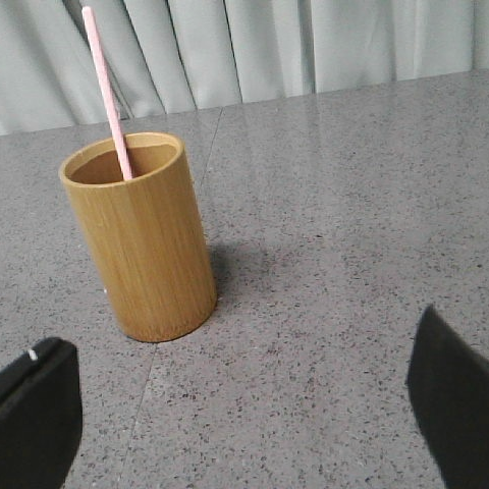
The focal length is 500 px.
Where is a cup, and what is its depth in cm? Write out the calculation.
Location: (140, 223)
Opposite edges: (90, 250), (200, 225)
Size in the image = sqrt((200 - 90)^2 + (250 - 225)^2) = 113 px
Real size ≈ 7.5 cm
Distance = focal length * real size / size in the image = 500 * 7.5 / 113 = 33.2 cm
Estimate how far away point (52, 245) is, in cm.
50.5
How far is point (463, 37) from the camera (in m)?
0.682
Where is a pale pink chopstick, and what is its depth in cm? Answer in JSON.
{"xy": [110, 114], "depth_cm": 34.0}
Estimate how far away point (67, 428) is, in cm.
10.9
